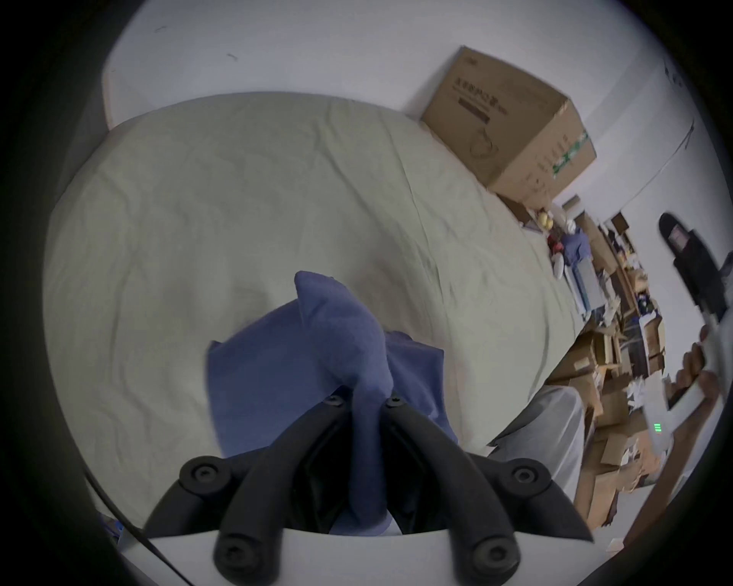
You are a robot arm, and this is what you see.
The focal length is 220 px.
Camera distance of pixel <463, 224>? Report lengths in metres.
0.450
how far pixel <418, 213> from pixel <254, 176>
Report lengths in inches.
12.5
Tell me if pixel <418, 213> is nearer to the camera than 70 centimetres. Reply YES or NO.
YES
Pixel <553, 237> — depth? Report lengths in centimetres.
71.8
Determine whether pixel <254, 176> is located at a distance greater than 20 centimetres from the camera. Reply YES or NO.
YES
